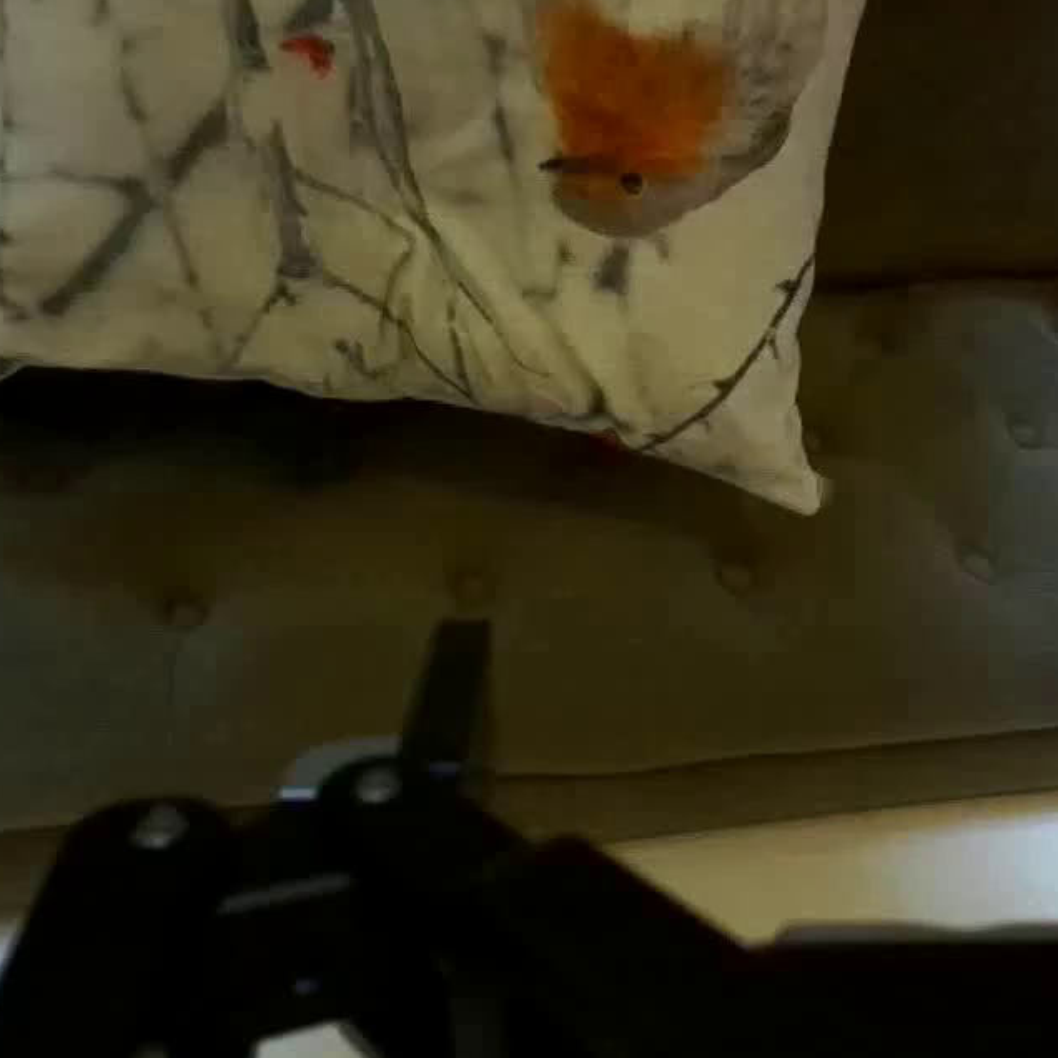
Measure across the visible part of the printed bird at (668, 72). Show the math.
Actual size ≈ 12.7 cm
Opposite edges: (536, 72), (812, 72)
Size in the image = 812 − 536 = 276 px
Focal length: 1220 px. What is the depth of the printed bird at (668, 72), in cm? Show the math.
Depth = focal length × actual size / size in the image = 1220 × 12.7 / 276 = 56.1 cm
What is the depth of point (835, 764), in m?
0.72
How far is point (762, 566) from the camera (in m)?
0.73
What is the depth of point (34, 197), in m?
0.52
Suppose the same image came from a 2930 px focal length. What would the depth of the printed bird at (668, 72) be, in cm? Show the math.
Depth = focal length × actual size / size in the image = 2930 × 12.7 / 276 = 134.8 cm
